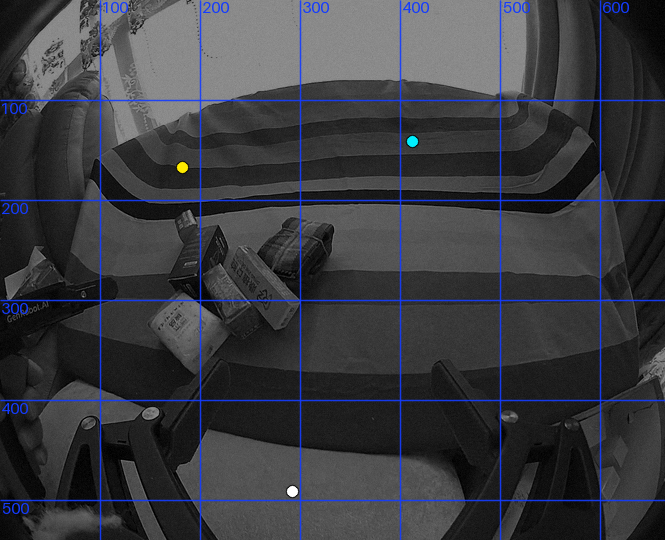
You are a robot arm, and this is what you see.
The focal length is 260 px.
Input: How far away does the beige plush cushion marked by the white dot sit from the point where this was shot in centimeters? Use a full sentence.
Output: The distance from the camera to the beige plush cushion marked by the white dot is 10.1cm.
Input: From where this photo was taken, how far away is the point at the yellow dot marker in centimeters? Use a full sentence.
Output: Judging by eye, the point at the yellow dot marker is 45.4cm from the camera.
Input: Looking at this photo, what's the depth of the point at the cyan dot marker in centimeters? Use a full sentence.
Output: From where the picture was taken, the point at the cyan dot marker is about 43.3cm away.
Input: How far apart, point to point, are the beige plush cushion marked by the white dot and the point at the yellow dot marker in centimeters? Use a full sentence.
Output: The Euclidean distance from the beige plush cushion marked by the white dot to the point at the yellow dot marker measures 57.4cm.
